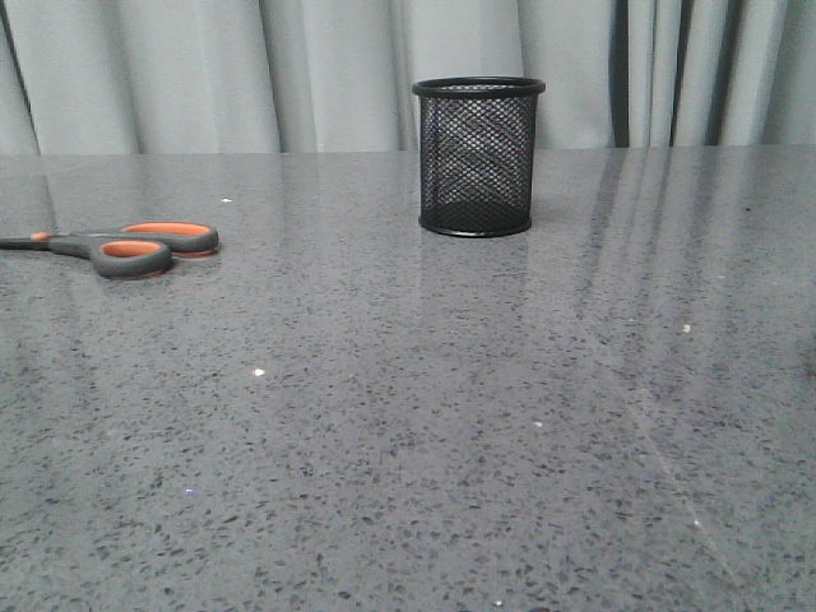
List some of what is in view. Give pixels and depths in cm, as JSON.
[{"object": "grey curtain", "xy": [158, 75], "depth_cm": 71.5}, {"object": "black mesh pen holder", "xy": [478, 158], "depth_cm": 40.4}]
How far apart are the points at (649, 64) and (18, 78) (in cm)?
68.2
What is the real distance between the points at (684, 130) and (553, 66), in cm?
16.8
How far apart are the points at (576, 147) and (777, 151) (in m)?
0.258
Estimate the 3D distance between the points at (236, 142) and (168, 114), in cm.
10.0
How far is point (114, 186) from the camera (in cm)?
71.4
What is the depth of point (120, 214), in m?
0.733
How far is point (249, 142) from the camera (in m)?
0.698
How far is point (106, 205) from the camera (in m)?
0.727
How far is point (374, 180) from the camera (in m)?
0.720
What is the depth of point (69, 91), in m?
0.674
